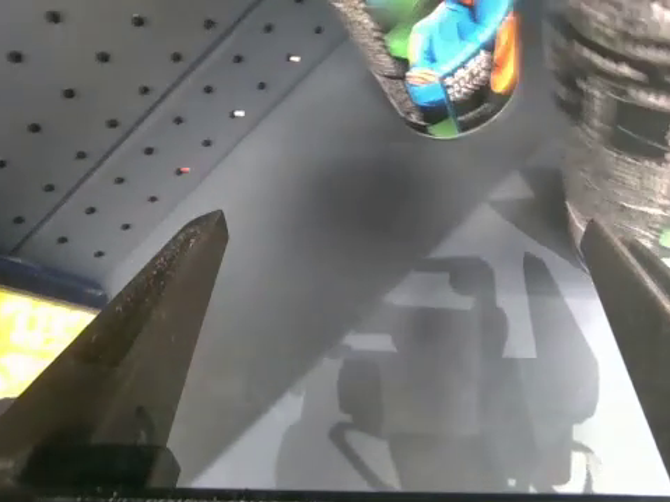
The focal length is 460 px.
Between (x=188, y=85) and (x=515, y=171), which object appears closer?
(x=515, y=171)

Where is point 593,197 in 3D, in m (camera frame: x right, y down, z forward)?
(0.076, -0.016, 0.130)

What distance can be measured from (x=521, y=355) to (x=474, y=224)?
67 millimetres

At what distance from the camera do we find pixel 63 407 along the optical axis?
72mm

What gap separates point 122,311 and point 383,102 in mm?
217

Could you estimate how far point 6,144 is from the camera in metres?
0.235

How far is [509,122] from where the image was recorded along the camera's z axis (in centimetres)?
23.6

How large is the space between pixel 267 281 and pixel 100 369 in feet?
0.597

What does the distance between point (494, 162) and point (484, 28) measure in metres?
0.068

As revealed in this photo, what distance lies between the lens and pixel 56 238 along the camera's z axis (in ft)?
0.921

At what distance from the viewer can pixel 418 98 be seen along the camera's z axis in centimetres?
21.3

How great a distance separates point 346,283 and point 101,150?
0.154 metres

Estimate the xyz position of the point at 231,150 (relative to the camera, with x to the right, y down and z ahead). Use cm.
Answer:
(-6.7, -6.6, 30.8)

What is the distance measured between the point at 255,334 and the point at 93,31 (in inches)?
6.55

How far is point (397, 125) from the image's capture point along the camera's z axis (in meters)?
0.262

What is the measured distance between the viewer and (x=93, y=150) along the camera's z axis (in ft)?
0.854

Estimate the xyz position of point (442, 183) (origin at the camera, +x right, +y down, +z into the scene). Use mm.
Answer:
(57, -35, 239)

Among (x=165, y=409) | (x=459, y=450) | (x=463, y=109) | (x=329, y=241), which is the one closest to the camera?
(x=165, y=409)

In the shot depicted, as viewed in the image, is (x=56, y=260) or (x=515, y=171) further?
(x=56, y=260)

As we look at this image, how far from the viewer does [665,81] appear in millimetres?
84

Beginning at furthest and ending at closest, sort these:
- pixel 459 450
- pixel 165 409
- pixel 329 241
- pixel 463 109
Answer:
pixel 329 241 > pixel 463 109 > pixel 459 450 > pixel 165 409

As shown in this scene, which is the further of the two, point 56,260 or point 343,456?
point 56,260

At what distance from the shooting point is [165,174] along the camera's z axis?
0.293 m
